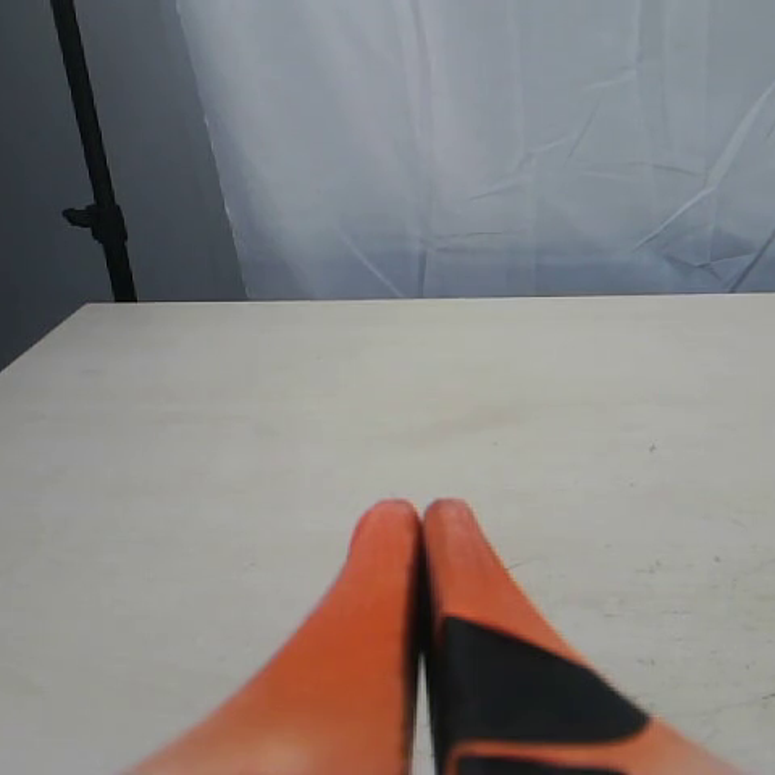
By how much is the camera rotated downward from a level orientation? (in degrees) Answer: 29
